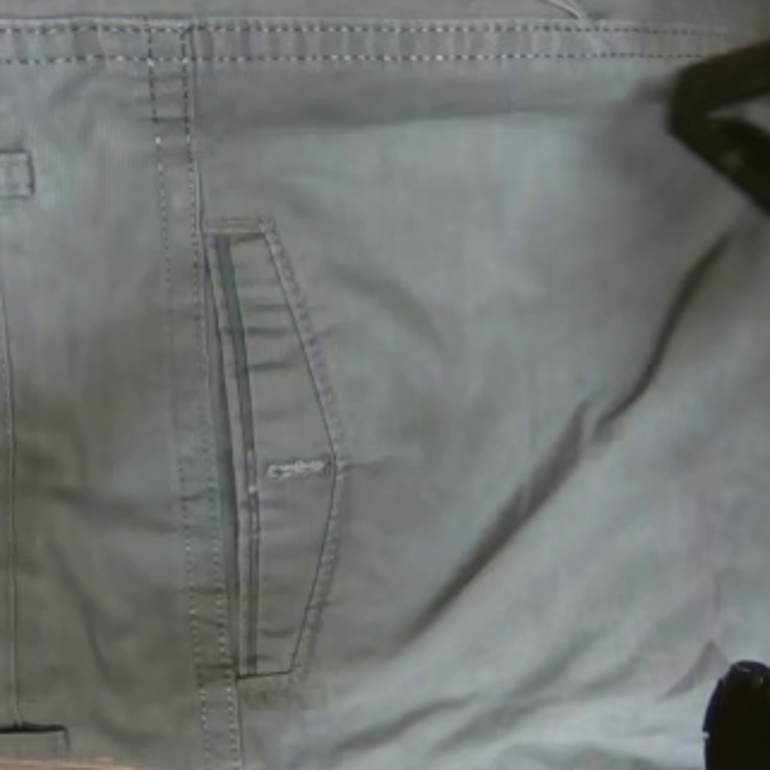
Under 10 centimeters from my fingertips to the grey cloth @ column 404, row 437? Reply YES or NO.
NO.
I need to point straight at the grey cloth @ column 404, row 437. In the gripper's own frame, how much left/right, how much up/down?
Right: 1.8 centimeters and down: 4.1 centimeters.
